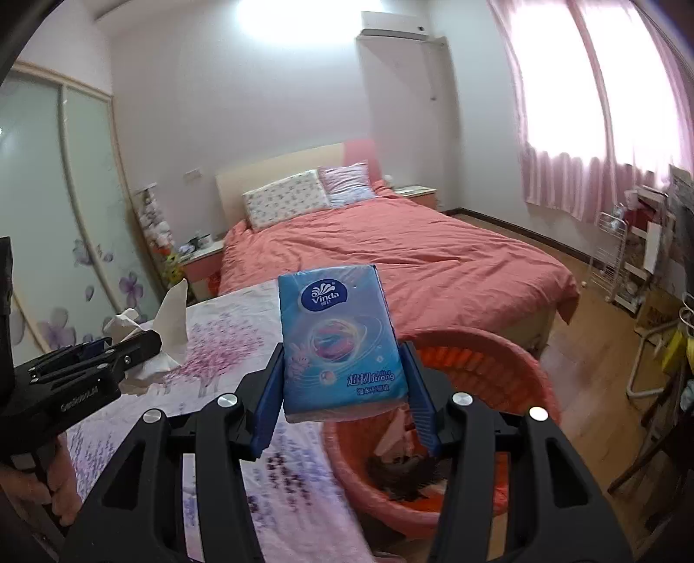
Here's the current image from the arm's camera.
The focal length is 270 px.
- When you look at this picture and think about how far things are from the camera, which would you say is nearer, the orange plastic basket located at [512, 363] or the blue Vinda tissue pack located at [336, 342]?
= blue Vinda tissue pack
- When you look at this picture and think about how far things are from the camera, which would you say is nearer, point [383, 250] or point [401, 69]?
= point [383, 250]
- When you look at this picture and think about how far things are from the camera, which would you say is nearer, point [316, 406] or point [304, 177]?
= point [316, 406]
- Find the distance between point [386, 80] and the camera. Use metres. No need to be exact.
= 2.1
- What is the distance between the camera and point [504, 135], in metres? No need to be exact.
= 2.0
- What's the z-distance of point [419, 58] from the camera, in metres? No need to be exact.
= 2.1
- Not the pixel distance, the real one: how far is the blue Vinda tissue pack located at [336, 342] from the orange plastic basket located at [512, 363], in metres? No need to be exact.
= 0.3
